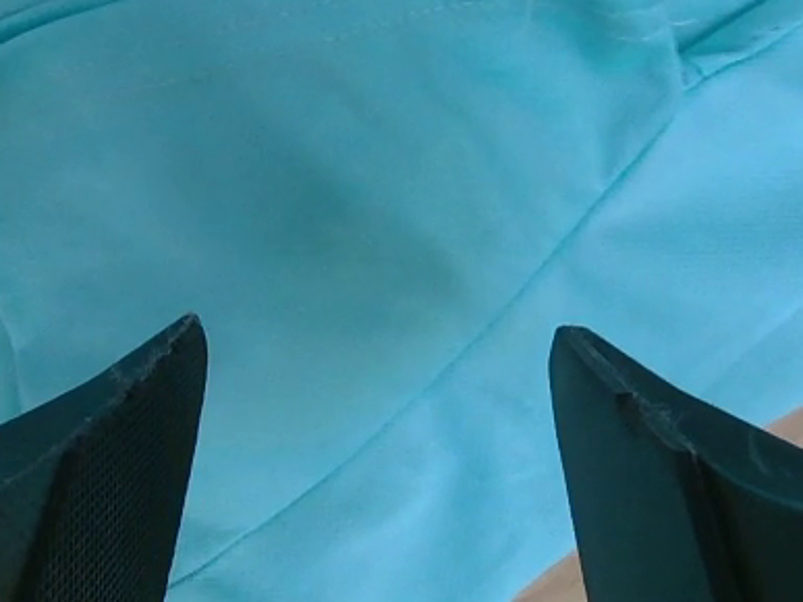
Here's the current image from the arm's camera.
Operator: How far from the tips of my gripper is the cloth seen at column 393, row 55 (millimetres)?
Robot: about 65 millimetres
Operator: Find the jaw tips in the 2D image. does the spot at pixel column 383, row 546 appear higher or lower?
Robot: lower
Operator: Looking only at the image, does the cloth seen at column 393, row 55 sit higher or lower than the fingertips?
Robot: higher
